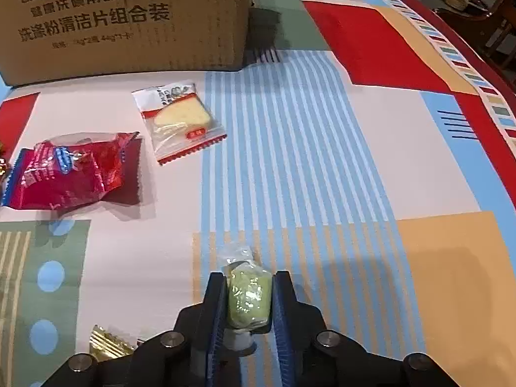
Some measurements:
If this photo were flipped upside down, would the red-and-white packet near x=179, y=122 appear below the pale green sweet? yes
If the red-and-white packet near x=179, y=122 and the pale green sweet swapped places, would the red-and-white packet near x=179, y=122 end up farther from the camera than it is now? no
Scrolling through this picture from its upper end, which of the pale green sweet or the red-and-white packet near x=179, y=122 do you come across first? the red-and-white packet
